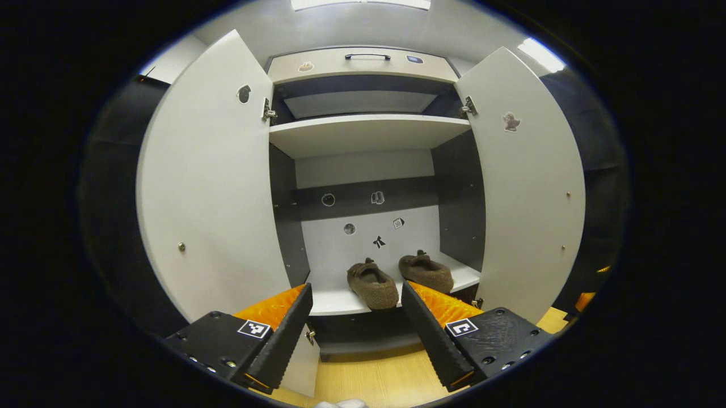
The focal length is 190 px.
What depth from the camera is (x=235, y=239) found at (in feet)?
0.57

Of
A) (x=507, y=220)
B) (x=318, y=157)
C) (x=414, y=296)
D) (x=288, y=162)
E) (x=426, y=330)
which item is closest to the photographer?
(x=426, y=330)

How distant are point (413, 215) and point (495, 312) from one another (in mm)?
571

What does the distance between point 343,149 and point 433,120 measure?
0.960 ft

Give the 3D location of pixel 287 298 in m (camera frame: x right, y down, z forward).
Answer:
(-0.056, 0.078, 0.112)

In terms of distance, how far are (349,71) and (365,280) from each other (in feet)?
1.80

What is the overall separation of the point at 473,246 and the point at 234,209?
1.760ft

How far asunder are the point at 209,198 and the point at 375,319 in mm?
580

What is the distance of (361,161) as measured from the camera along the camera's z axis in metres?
0.60

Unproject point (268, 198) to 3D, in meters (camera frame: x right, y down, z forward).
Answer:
(-0.165, -0.018, 0.292)

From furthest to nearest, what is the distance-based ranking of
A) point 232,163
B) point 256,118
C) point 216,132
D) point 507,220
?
1. point 507,220
2. point 256,118
3. point 232,163
4. point 216,132

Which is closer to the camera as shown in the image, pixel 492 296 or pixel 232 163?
pixel 232 163

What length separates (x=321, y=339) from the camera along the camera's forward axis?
0.39 meters

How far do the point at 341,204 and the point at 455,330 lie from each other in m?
0.55

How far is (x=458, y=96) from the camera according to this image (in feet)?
1.10

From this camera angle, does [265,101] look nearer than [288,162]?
Yes

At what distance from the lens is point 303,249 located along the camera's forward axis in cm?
55.2

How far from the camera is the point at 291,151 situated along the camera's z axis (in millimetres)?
459

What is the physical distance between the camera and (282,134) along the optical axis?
32.3 cm

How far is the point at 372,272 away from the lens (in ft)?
1.34

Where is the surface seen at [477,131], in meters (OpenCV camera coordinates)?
(0.271, -0.201, 0.325)

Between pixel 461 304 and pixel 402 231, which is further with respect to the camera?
pixel 402 231

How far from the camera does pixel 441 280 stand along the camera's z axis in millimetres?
322
